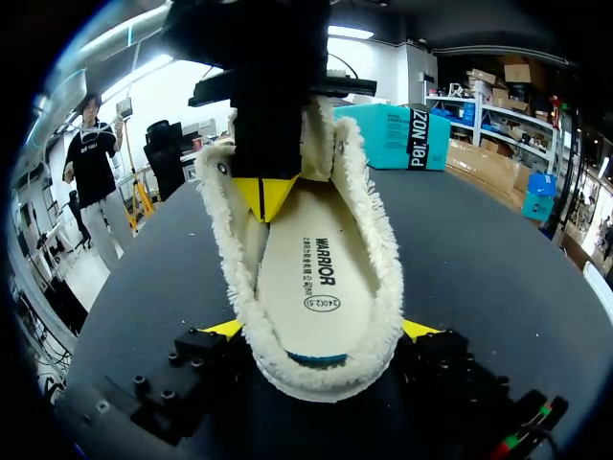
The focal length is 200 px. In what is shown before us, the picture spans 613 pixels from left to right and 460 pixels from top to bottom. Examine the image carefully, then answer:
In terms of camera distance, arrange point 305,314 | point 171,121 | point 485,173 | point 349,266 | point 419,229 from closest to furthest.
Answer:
point 305,314 < point 349,266 < point 419,229 < point 485,173 < point 171,121

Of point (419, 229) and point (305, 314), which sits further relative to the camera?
point (419, 229)

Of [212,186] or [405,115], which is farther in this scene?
[405,115]

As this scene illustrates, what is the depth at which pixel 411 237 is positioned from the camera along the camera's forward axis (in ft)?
0.632

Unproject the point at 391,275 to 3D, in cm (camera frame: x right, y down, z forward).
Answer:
(2.9, 1.3, 7.7)

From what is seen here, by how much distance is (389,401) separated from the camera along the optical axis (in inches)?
2.95

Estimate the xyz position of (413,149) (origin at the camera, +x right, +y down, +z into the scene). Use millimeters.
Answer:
(216, -215, 389)

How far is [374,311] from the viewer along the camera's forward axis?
0.074 metres

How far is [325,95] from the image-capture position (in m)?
0.104

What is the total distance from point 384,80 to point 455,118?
4.566 feet

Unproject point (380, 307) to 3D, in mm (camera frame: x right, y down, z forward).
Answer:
(24, 24, 72)

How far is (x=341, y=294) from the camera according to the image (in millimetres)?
87

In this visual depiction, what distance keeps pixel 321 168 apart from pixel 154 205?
290.0cm

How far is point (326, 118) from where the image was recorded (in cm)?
11.2

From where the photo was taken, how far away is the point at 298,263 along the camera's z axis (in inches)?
4.18

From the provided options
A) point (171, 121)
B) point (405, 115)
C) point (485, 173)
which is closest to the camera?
point (405, 115)

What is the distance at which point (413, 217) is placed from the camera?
0.228 m

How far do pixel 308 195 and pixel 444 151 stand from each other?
0.462m

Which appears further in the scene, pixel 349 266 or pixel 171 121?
pixel 171 121

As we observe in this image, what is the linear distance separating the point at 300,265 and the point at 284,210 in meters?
0.060

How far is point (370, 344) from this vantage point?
0.215 feet
